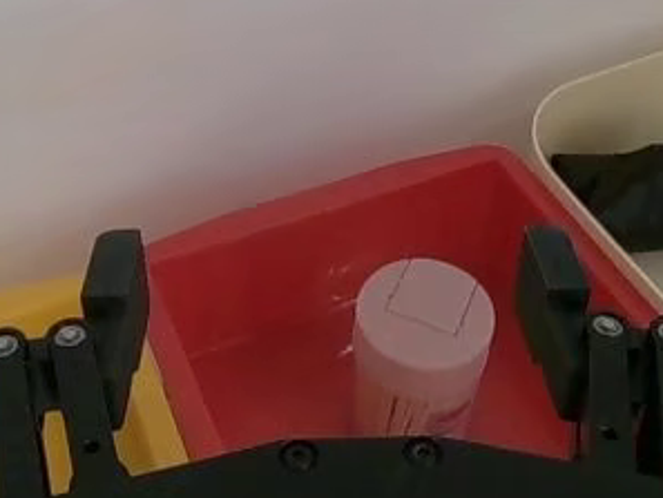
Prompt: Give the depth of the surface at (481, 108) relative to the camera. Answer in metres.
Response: 0.460

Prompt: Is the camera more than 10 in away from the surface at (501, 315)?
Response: yep

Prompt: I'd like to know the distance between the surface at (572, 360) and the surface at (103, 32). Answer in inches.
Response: 9.8

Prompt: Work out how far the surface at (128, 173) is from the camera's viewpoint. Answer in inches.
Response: 15.3

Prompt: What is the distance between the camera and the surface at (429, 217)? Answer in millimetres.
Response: 412

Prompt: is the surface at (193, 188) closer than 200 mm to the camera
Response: nope

